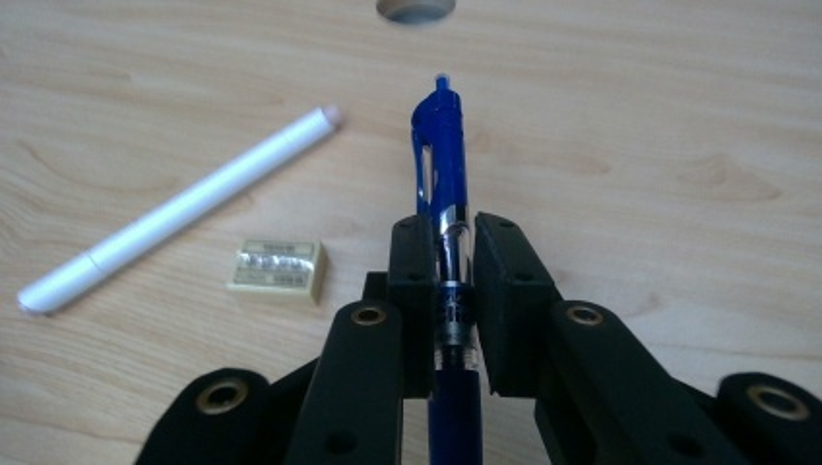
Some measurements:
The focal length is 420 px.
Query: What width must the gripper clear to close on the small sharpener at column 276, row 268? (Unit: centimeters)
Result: 2.2 centimeters
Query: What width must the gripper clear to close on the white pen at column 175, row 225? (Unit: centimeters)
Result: 1.3 centimeters
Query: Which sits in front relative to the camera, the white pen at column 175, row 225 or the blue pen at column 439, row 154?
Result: The blue pen
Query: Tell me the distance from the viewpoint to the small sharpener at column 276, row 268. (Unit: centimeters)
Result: 15.4 centimeters
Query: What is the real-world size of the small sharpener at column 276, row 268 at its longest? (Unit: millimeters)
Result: 33 millimeters
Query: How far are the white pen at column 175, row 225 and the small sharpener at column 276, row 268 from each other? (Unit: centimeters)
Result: 5.5 centimeters
